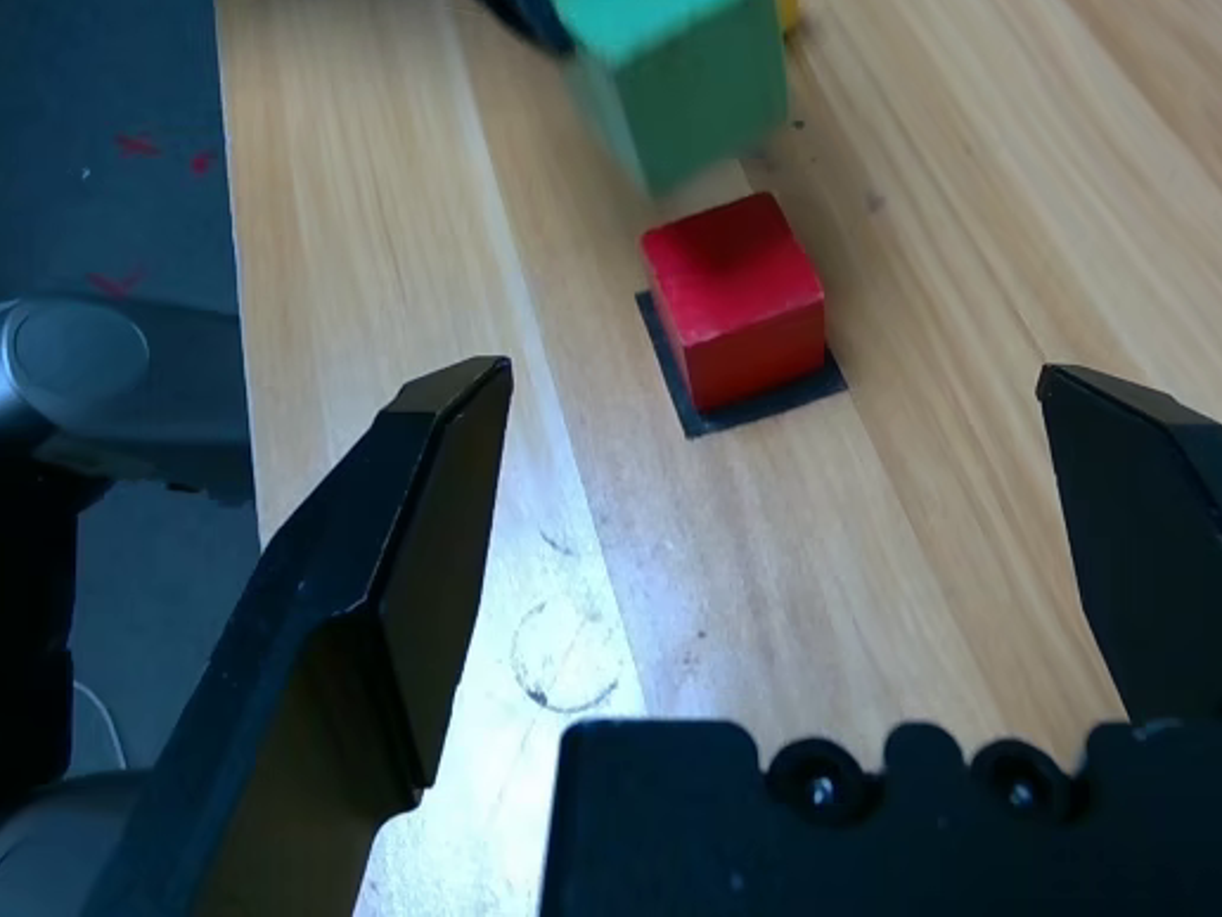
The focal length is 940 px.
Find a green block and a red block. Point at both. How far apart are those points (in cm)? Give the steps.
Green block: at (666, 5), depth ~ 19.1 cm
Red block: at (740, 295), depth ~ 24.5 cm
Gap across the image ~ 5.9 cm
Depth gap = 24.5 - 19.1 = 5.4 cm
Distance = sqrt(gap across the image**2 + depth gap**2) = sqrt(5.9**2 + 5.4**2) = 8.0 cm
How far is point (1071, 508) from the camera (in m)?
0.12
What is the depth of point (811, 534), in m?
0.25
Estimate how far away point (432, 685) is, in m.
0.09
